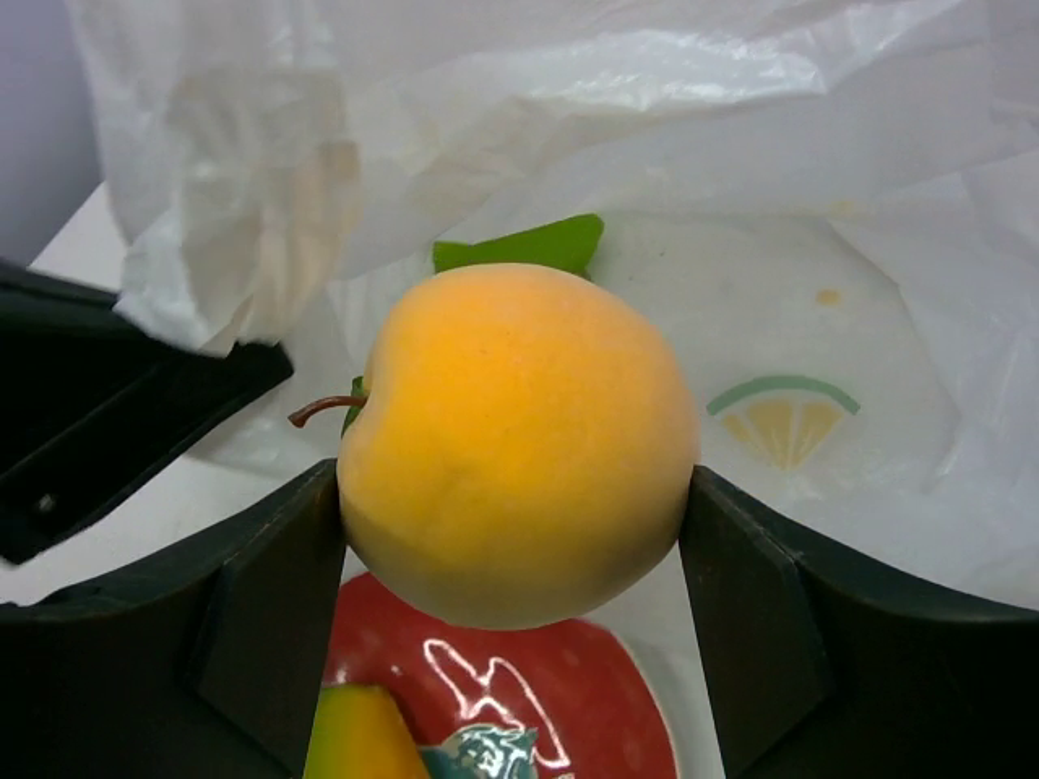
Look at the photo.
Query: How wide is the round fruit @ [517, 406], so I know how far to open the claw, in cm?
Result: 6.7 centimetres
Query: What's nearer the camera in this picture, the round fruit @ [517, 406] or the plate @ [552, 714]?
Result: the round fruit
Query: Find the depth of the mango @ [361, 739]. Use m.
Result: 0.264 metres
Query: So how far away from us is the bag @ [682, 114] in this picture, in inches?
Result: 7.8 inches
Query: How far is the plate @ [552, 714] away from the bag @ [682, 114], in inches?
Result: 9.9 inches
